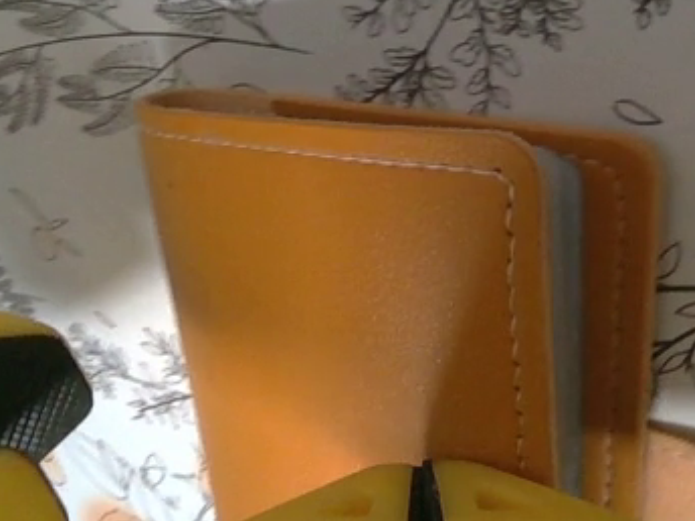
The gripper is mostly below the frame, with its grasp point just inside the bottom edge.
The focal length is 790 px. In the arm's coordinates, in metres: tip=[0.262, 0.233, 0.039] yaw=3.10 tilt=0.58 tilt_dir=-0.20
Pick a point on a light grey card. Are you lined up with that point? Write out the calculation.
Light grey card: pixel (562, 320)
Spot straight below the gripper: (524, 386)
Offset right in the picture: about 0.011 m
Offset up in the picture: about 0.020 m
Picture right, in the arm's axes = (cos(yaw), sin(yaw)) = (cos(3.10), sin(3.10)) = (-0.999, 0.042)
Picture up, in the arm's axes = (-sin(yaw), cos(yaw)) = (-0.042, -0.999)
Move = offset right * picture right + offset up * picture up = 0.011 * (-0.999, 0.042) + 0.020 * (-0.042, -0.999) = (-0.012, -0.020) m
Target = tip + move = (0.262, 0.233) + (-0.012, -0.020) = (0.250, 0.213) m
Length of the move = sqrt((-0.012)^2 + (-0.020)^2) = 0.023 m
Lined up (within 0.02 m)? 0.023 >= 0.02, so no
